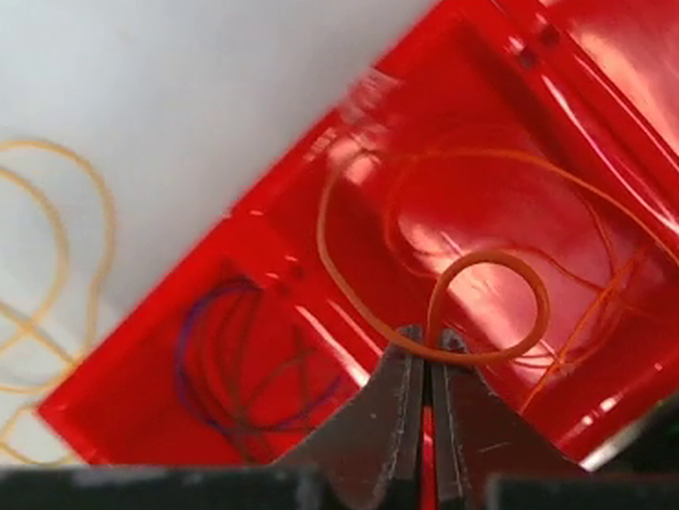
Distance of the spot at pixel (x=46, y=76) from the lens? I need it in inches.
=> Around 14.3 in
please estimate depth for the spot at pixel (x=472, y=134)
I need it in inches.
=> Around 12.5 in
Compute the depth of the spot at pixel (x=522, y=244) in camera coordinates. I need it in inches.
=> Around 12.7 in
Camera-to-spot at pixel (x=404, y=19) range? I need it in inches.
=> Around 12.5 in
